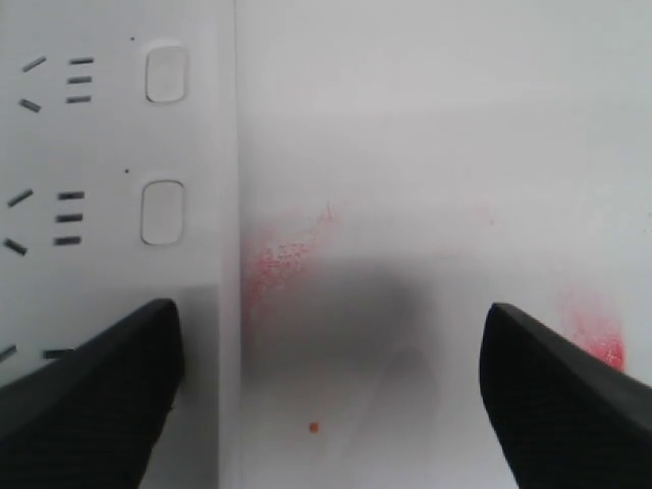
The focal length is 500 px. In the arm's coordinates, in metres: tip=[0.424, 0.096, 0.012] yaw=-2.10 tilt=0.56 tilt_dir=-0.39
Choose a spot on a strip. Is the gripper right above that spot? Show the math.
Strip: at (113, 152)
Where the gripper would land: (337, 356)
Gap right in the image ~ -0.061 m
Gap up in the image ~ 0.056 m
Image right, in the arm's axes = (cos(yaw), sin(yaw)) = (cos(-2.10), sin(-2.10)) = (-0.505, -0.863)
Image up, in the arm's axes = (-sin(yaw), cos(yaw)) = (0.863, -0.505)
Move = gap right * image right + gap up * image up = -0.061 * (-0.505, -0.863) + 0.056 * (0.863, -0.505) = (0.079, 0.024) m
Goal = tip + move = (0.424, 0.096) + (0.079, 0.024) = (0.503, 0.120) m
Distance to move = sqrt(0.079**2 + 0.024**2) = 0.083 m
Lined up (within 0.02 m)? 0.083 >= 0.02, so no
